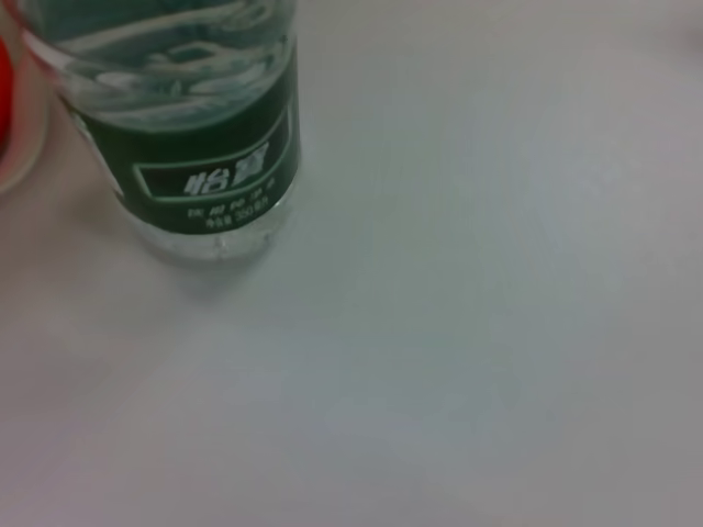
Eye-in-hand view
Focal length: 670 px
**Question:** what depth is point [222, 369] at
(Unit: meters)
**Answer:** 0.209 m

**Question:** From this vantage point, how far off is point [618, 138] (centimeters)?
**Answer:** 24.6 cm

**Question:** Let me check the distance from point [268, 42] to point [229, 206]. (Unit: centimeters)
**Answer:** 5.5 cm

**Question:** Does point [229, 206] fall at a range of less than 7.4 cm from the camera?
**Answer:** no

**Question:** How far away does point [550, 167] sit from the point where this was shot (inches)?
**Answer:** 9.5 in

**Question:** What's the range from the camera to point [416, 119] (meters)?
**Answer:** 0.246 m

